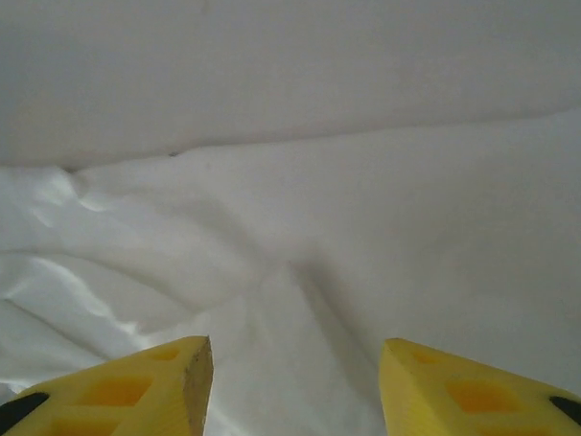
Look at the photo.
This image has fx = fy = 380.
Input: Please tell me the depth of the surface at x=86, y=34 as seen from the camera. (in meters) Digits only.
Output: 0.22
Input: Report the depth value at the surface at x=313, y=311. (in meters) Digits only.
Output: 0.16
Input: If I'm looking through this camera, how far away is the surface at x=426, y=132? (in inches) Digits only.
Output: 5
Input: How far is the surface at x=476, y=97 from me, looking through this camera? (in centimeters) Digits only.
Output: 12
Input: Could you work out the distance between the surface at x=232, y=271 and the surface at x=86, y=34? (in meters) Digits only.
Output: 0.17
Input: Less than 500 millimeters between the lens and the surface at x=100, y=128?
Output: Yes
